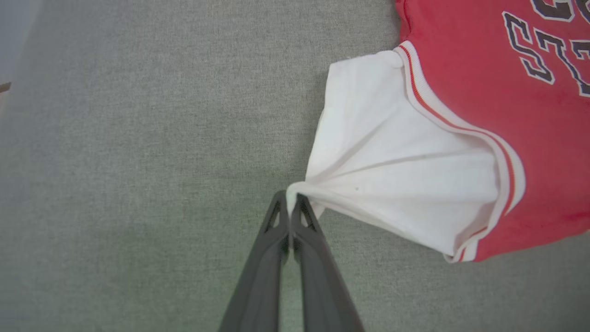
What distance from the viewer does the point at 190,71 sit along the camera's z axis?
0.530ft

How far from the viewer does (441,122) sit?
0.14 meters

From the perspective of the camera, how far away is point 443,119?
0.468ft

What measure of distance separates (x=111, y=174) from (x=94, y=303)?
0.08 m

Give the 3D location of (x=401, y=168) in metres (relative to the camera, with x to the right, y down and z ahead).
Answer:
(0.064, 0.005, 0.133)

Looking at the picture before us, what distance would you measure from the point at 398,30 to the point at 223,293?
0.706ft

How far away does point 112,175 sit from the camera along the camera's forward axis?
14.9 cm

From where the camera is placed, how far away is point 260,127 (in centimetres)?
14.9

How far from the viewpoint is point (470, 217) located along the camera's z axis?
13.2cm

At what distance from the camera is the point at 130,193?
0.482 feet

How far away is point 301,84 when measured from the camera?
15.4 cm

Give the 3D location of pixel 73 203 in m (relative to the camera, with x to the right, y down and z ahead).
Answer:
(-0.149, 0.030, 0.146)

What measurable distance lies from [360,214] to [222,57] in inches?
5.61

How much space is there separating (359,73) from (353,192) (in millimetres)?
76

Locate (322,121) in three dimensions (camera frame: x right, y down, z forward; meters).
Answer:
(0.017, -0.022, 0.134)

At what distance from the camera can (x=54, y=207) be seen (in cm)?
14.5

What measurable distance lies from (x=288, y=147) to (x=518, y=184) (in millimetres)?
142

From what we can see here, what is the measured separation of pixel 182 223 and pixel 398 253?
0.14m
